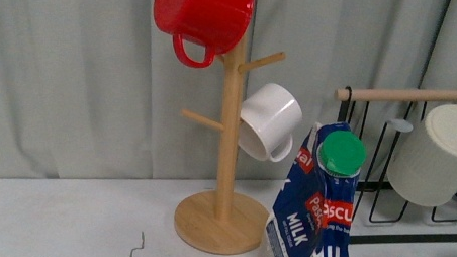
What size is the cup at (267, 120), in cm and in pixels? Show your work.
Physical size ≈ 9.0 cm
Edges: (255, 158), (280, 86)
Apparent size = √((280 − 255)² + (158 − 86)²) = 76 px
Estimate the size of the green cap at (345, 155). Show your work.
Physical size ≈ 2.8 cm
Edges: (323, 140), (360, 165)
Apparent size = √((360 − 323)² + (165 − 140)²) = 45 px
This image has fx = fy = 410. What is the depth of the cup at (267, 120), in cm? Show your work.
Distance = focal length × physical size / apparent size = 410 × 9.0 / 76 = 48.6 cm
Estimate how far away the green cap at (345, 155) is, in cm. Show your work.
Distance = focal length × physical size / apparent size = 410 × 2.8 / 45 = 25.5 cm
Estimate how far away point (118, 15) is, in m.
0.462
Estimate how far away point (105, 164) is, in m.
0.594
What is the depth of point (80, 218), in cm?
54.0
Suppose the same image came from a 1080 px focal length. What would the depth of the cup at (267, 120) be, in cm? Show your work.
Distance = focal length × physical size / apparent size = 1080 × 9.0 / 76 = 127.9 cm
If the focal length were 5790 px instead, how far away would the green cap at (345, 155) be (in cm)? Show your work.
Distance = focal length × physical size / apparent size = 5790 × 2.8 / 45 = 360.3 cm
